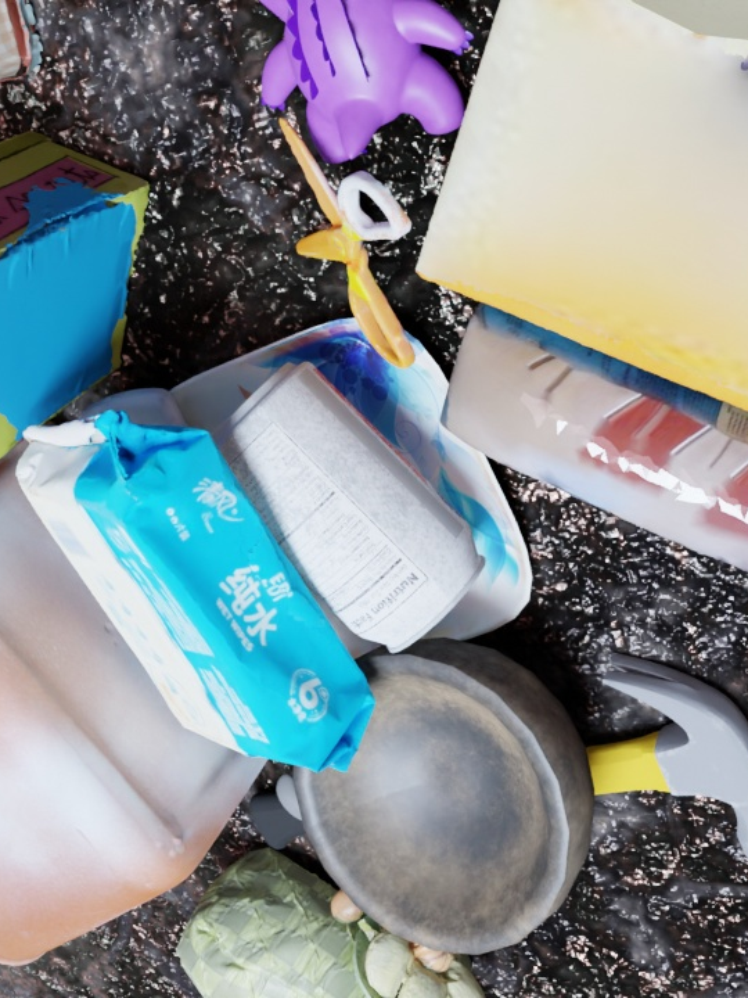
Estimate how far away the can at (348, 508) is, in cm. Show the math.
Endpoints: (241, 404), (447, 615)
Real span ≈ 14.4 cm
Apparent span = √((447 - 241)² + (615 - 404)²) = 295 px
Focal length ≈ 1270 px
Depth = focal length × real span / apparent span = 1270 × 14.4 / 295 = 62.0 cm
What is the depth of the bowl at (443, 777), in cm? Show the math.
Endpoints: (447, 639), (447, 953)
Real span ≈ 16.4 cm
Apparent span = 953 - 639 = 314 px
Depth = focal length × real span / apparent span = 1270 × 16.4 / 314 = 66.3 cm
